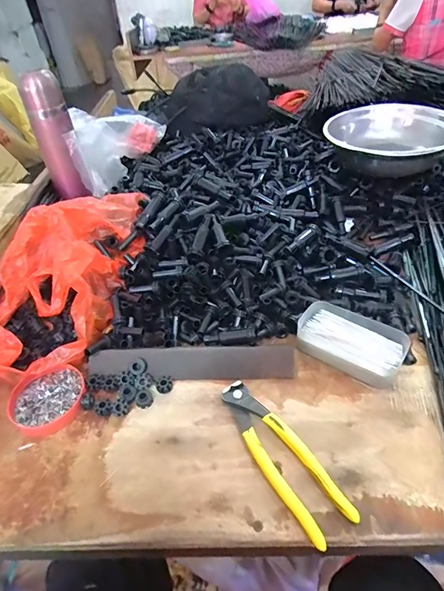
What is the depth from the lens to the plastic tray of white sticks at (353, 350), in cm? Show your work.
Edge pixels: (297, 320), (401, 365)
Physical size across the view ≈ 13.5 cm
Size in pixels = √((401 − 297)² + (365 − 320)²) = 113 px
Focal length ≈ 370 px
Distance from the camera = focal length × physical size ÷ size in pixels = 370 × 13.5 ÷ 113 = 44.2 cm
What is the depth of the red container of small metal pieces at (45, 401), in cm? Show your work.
Edge pixels: (8, 401), (81, 401)
Physical size across the view ≈ 8.2 cm
Size in pixels = 81 − 8 = 73 px
Distance from the camera = focal length × physical size ÷ size in pixels = 370 × 8.2 ÷ 73 = 41.6 cm
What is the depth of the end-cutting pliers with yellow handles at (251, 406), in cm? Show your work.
Edge pixels: (240, 381), (352, 523)
Physical size across the view ≈ 17.6 cm
Size in pixels = √((352 − 240)² + (523 − 381)²) = 181 px
Distance from the camera = focal length × physical size ÷ size in pixels = 370 × 17.6 ÷ 181 = 36.0 cm
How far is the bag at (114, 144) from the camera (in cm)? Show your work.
Edge pixels: (64, 136), (163, 136)
Physical size across the view ≈ 18.5 cm
Size in pixels = 163 − 64 = 99 px
Distance from the camera = focal length × physical size ÷ size in pixels = 370 × 18.5 ÷ 99 = 69.1 cm
